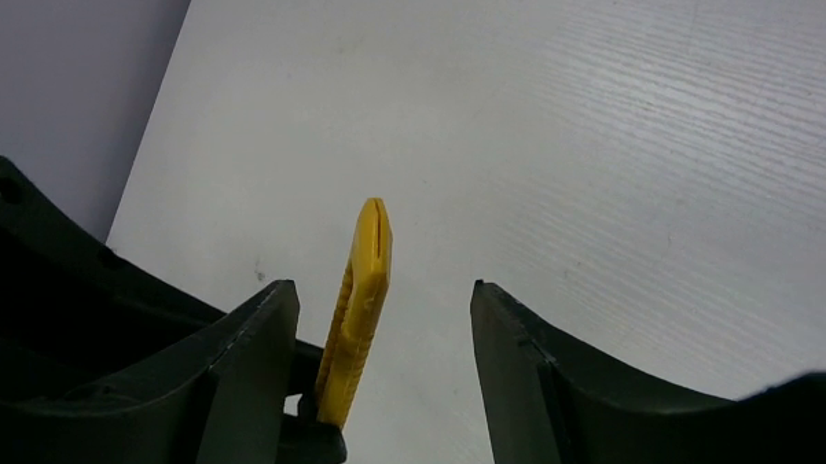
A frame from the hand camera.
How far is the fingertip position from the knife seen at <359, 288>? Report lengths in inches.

0.9

